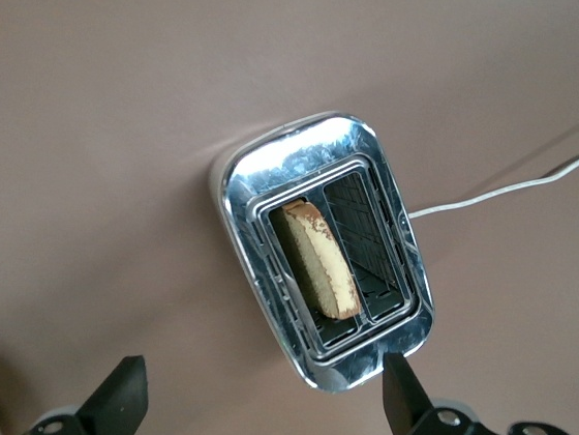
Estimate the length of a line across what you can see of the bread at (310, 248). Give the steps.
Physical span ≈ 10.3 cm
Opposite edges: (290, 202), (342, 319)
Apparent span = √((342 - 290)² + (319 - 202)²) = 128 px
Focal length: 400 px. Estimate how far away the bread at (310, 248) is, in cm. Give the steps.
Depth = focal length × physical span / apparent span = 400 × 10.3 / 128 = 32.2 cm
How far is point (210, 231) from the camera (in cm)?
49.5
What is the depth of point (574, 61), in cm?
60.6
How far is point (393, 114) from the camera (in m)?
0.54
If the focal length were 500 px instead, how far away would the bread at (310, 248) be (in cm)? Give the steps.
Depth = focal length × physical span / apparent span = 500 × 10.3 / 128 = 40.2 cm
